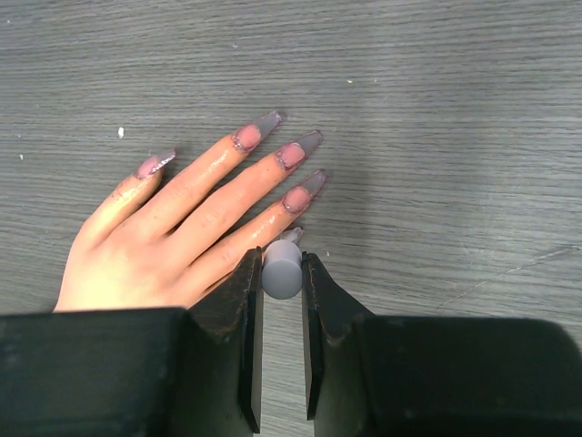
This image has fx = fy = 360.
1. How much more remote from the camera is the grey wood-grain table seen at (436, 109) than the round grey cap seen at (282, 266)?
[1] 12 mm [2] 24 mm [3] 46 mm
2
